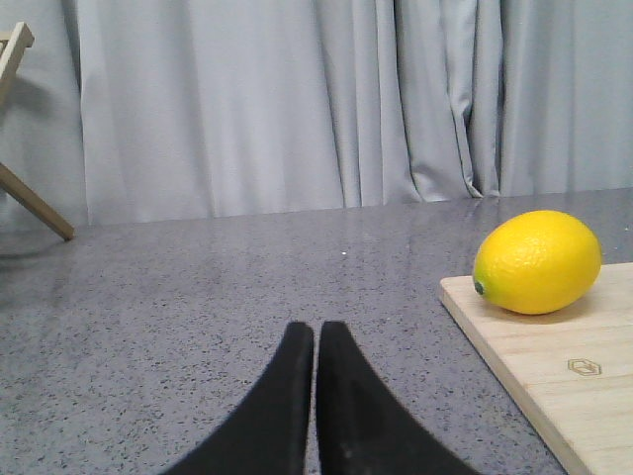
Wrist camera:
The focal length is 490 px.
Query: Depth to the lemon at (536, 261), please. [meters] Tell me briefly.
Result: The depth of the lemon at (536, 261) is 0.300 m.
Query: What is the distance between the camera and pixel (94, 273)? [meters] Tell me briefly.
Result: From where the picture was taken, pixel (94, 273) is about 0.514 m away.
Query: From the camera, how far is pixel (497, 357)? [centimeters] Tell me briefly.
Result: The range from the camera to pixel (497, 357) is 28.2 cm.
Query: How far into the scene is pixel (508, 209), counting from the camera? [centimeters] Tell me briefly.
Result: From where the picture was taken, pixel (508, 209) is about 66.5 cm away.
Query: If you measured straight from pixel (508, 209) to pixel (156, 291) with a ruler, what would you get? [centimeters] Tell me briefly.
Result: The estimated distance from pixel (156, 291) to pixel (508, 209) is 46.7 cm.
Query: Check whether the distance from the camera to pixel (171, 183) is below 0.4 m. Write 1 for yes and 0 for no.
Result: 0
